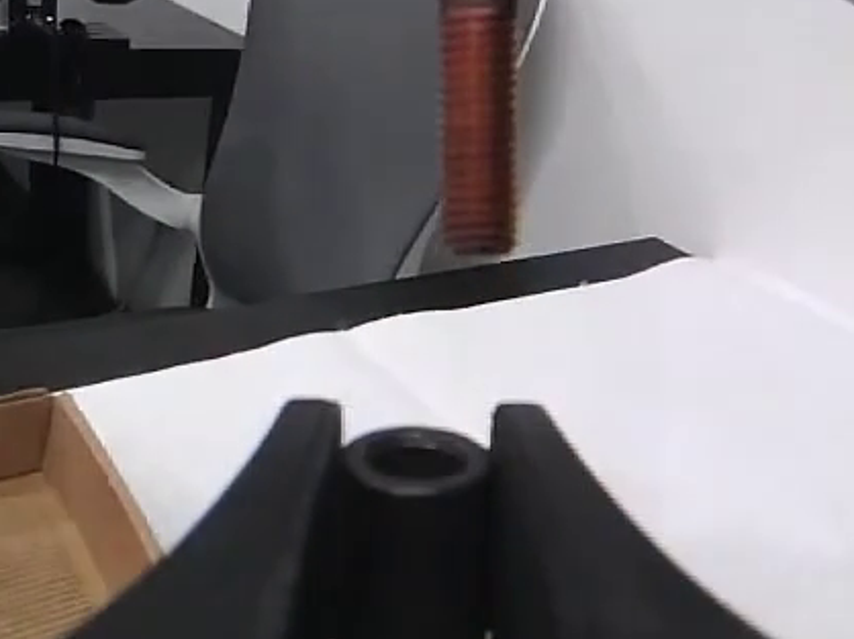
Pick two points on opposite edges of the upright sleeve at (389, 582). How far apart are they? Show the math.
Physical span: about 1.5 cm
Edges: (337, 581), (484, 585)
Span in the image = sqrt((484 - 337)^2 + (585 - 581)^2) = 147 px
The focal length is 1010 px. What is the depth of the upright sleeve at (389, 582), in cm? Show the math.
Depth = focal length * physical span / span in the image = 1010 * 1.5 / 147 = 10.3 cm
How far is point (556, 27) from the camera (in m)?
0.983
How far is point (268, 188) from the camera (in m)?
1.177
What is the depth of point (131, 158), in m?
1.276
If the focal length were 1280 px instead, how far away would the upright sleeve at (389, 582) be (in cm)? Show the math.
Depth = focal length * physical span / span in the image = 1280 * 1.5 / 147 = 13.1 cm
